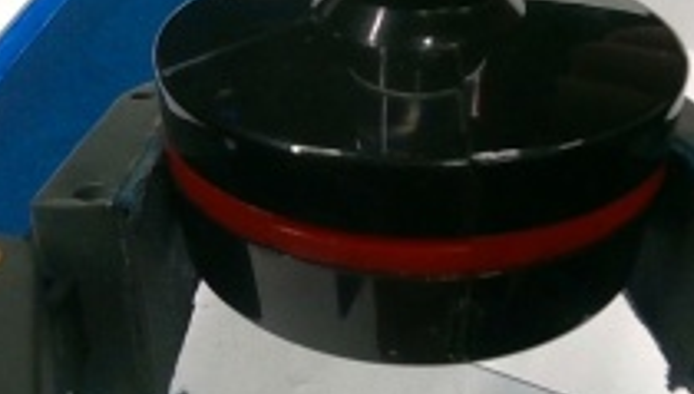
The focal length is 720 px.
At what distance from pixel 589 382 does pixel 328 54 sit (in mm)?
113

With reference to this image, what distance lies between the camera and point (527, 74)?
7.1 cm

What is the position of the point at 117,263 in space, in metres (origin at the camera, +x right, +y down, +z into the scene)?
(-0.022, 0.006, 0.069)

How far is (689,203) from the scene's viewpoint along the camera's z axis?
2.94 inches

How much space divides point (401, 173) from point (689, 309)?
37 mm

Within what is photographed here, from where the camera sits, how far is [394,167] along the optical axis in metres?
0.06

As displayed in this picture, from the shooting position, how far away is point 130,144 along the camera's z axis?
3.15 inches

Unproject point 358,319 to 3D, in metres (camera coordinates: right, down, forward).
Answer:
(0.001, 0.012, 0.069)

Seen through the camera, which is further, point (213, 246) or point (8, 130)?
point (8, 130)

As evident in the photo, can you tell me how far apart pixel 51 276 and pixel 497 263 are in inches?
1.68

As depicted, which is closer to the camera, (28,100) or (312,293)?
(312,293)

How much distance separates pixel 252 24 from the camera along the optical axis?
0.273 feet

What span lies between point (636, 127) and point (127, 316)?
0.05 m

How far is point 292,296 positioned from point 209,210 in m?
0.01

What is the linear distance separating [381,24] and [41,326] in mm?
43

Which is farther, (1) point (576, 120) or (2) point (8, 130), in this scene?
(2) point (8, 130)

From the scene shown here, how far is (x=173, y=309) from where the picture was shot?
0.266 ft

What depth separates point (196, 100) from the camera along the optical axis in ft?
0.23

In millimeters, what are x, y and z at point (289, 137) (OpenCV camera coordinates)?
(-5, -5, 65)

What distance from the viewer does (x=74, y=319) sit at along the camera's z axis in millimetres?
70

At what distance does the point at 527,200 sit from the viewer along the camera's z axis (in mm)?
62
